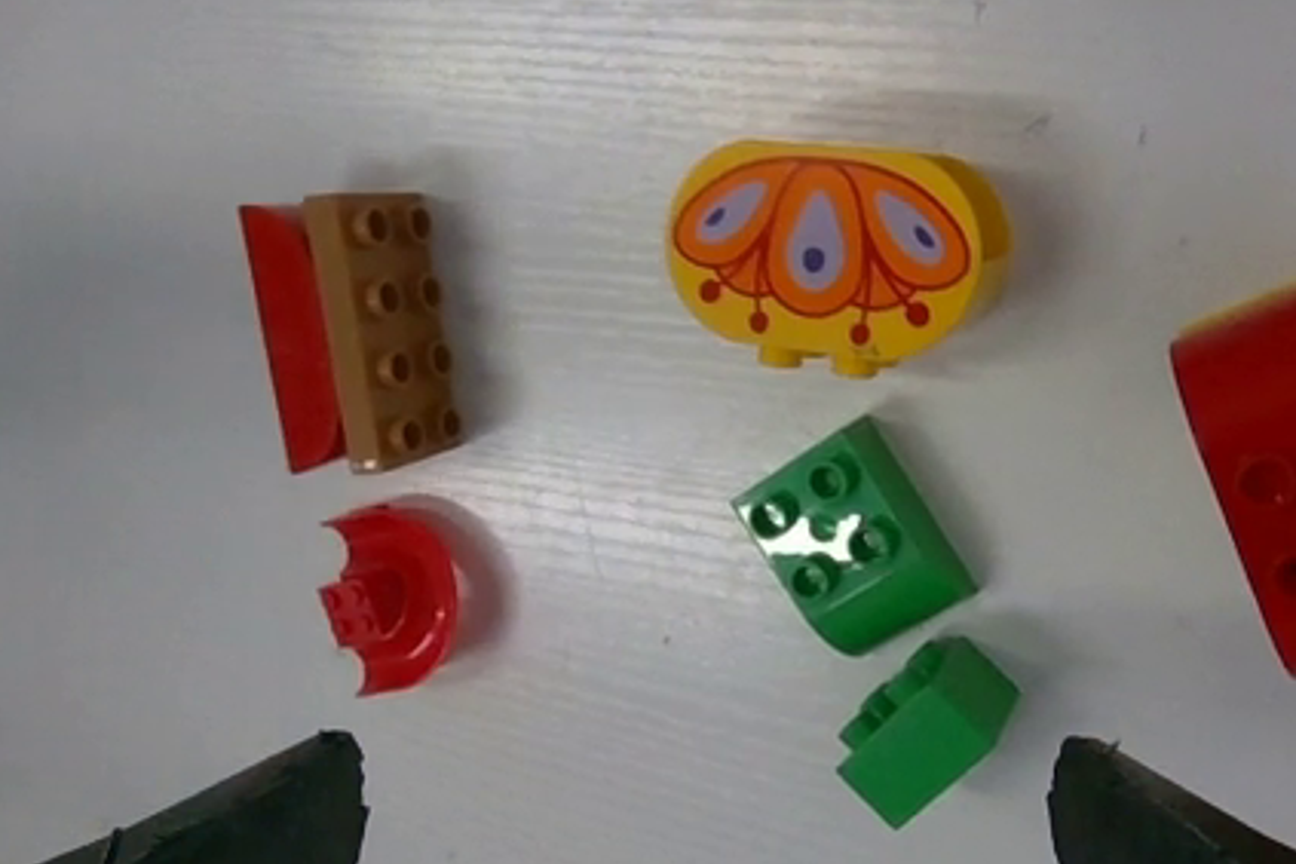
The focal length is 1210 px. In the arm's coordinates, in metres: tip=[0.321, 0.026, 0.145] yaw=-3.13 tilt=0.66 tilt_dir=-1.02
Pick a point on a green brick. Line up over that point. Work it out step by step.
Green brick: at (837, 519)
Where the gripper would land: (948, 521)
Error right in the picture ≈ -0.021 m
Error up in the picture ≈ 0.002 m
Picture right, in the arm's axes = (cos(yaw), sin(yaw)) = (cos(-3.13), sin(-3.13)) = (-1.000, -0.012)
Picture up, in the arm's axes = (-sin(yaw), cos(yaw)) = (0.012, -1.000)
Move = error right · picture right + error up · picture up = -0.021 · (-1.000, -0.012) + 0.002 · (0.012, -1.000) = (0.021, -0.002) m
New position = tip + move = (0.321, 0.026) + (0.021, -0.002) = (0.342, 0.024) m
Length of the move = √(0.021² + (-0.002)²) = 0.021 m
Lined up before the move (within 0.02 m)? 0.021 ≥ 0.02, so no
